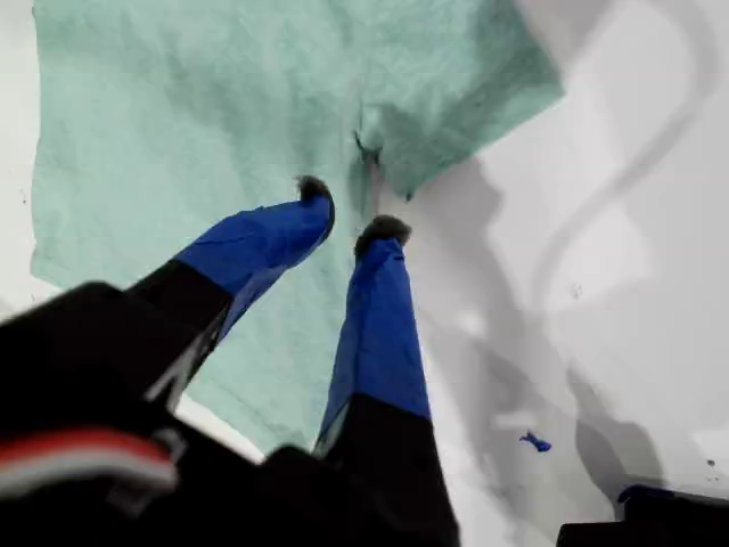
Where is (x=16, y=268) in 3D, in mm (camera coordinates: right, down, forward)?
(-287, -4, 471)

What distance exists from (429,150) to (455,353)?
0.366 feet

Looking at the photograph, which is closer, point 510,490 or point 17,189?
point 510,490

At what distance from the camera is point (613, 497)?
0.950ft

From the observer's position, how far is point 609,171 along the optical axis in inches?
9.75

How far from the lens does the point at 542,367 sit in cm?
28.6

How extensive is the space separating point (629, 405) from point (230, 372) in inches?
9.67

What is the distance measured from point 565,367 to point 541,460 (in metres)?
0.058

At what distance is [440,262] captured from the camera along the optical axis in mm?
294

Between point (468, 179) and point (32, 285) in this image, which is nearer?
point (468, 179)

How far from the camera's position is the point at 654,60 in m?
0.230

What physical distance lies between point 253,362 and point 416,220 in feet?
0.514

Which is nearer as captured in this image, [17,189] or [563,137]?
[563,137]

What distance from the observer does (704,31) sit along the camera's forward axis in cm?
22.1

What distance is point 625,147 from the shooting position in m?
0.242

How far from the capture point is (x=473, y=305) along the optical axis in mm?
294

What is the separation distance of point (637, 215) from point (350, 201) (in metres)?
0.135

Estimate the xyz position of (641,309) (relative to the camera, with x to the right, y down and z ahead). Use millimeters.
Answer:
(128, 16, 257)

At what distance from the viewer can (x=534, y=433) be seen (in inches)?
11.77

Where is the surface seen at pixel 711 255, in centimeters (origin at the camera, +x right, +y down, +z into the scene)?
(15.0, -0.8, 24.1)

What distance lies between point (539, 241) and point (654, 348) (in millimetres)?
71
